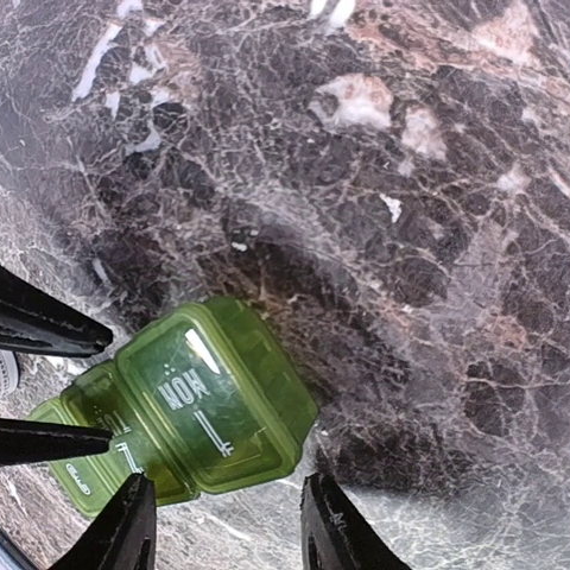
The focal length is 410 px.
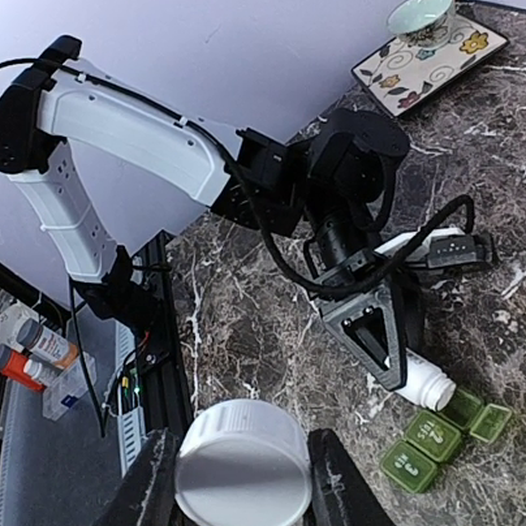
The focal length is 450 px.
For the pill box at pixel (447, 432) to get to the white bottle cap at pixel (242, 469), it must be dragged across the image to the left.
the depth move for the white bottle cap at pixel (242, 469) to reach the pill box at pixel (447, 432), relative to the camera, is farther
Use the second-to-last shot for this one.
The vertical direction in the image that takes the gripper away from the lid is down.
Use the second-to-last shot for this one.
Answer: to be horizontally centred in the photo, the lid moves right.
